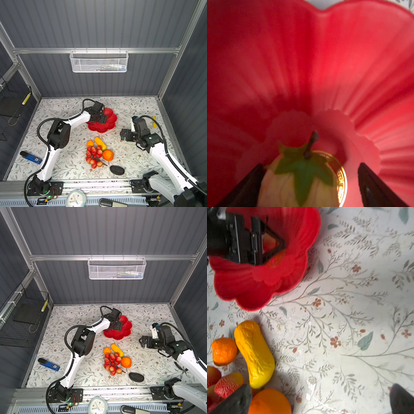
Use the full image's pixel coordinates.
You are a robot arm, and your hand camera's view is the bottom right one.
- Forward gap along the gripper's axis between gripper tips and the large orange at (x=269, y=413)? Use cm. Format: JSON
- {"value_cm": 5.8}
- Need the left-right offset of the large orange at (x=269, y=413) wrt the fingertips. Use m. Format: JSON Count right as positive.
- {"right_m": -0.072}
